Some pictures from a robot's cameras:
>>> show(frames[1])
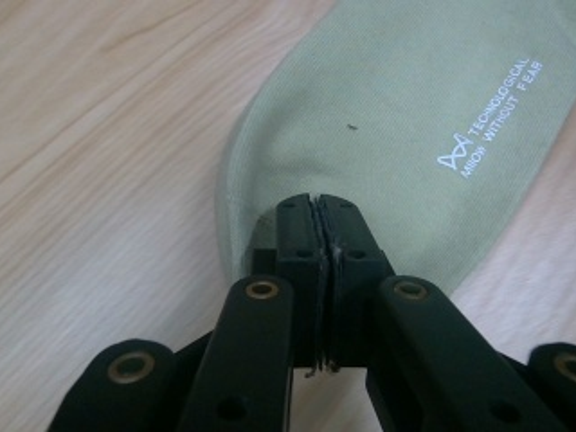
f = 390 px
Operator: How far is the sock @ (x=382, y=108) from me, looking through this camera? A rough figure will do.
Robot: Maybe 4 inches.
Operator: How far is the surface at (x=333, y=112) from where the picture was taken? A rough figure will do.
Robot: The depth is 4 inches.
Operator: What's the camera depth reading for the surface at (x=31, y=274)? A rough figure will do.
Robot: Its depth is about 5 inches.
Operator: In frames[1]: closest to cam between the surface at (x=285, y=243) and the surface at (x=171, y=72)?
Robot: the surface at (x=285, y=243)
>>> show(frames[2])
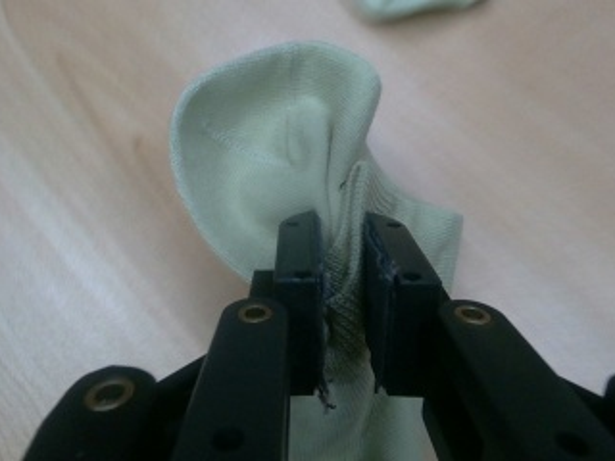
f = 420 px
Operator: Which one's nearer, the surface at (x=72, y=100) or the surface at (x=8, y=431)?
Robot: The closer one is the surface at (x=8, y=431).
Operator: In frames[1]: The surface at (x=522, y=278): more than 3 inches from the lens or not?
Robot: Yes.
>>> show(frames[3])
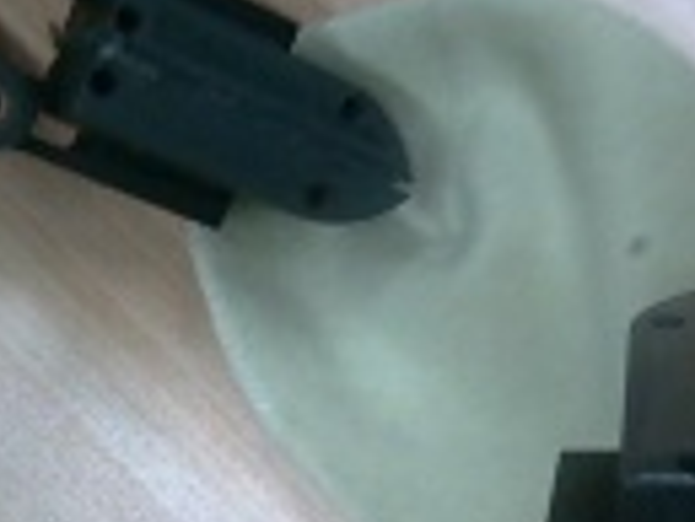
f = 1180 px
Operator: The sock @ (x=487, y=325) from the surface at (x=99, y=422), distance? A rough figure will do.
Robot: Somewhere around 2 inches.
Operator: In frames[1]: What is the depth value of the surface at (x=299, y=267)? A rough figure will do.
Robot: 3 inches, roughly.
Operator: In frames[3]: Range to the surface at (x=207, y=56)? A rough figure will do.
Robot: Depth: 6 inches.
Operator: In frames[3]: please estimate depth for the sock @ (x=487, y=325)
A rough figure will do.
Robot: The camera is 6 inches from the sock @ (x=487, y=325).
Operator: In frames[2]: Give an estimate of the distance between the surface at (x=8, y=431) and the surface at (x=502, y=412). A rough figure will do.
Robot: 6 inches or so.
